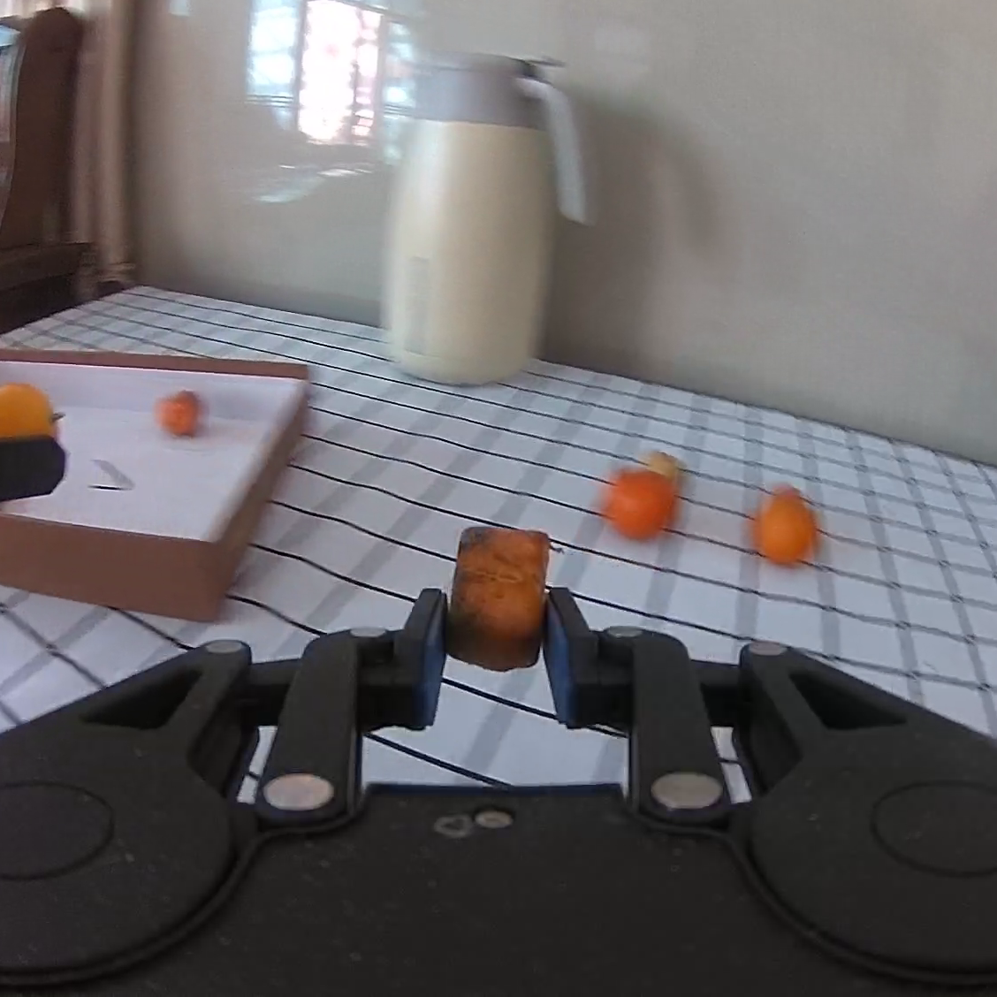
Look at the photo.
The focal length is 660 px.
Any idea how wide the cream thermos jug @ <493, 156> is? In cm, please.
13.3cm.
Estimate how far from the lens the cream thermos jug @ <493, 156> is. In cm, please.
46.7cm.
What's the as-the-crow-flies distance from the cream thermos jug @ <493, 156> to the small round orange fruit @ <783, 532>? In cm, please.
33.7cm.
